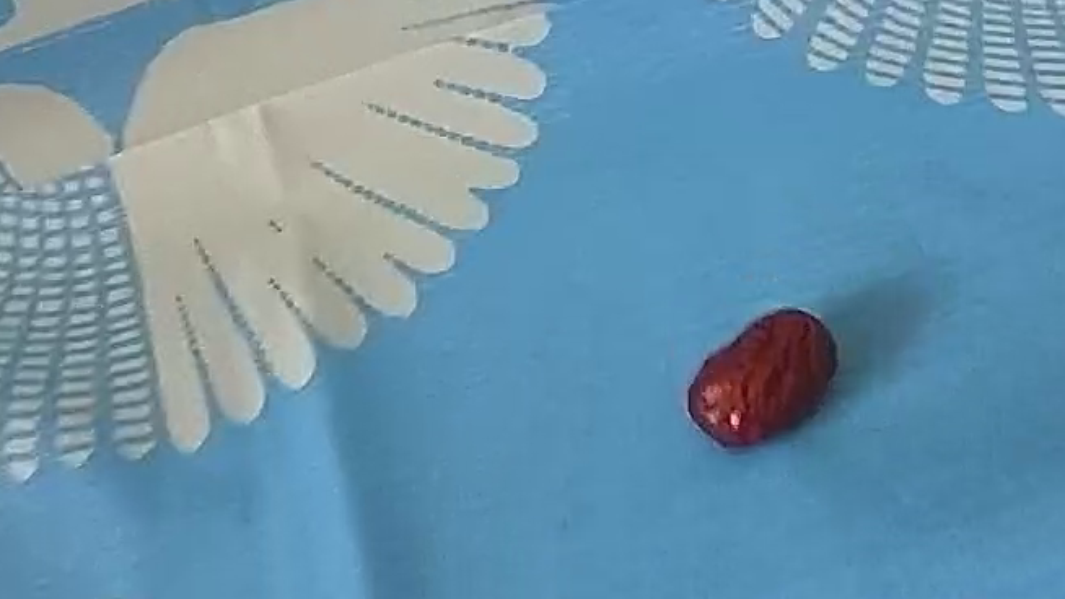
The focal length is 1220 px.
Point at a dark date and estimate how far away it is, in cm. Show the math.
Location: (772, 375)
Edge pixels: (704, 430), (828, 330)
Apparent span = √((828 - 704)² + (430 - 330)²) = 159 px
Actual span ≈ 3.2 cm
Distance from the camera = focal length · actual span / apparent span = 1220 · 3.2 / 159 = 24.6 cm
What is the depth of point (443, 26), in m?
0.33
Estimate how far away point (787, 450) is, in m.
0.24
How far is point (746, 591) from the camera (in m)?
0.22
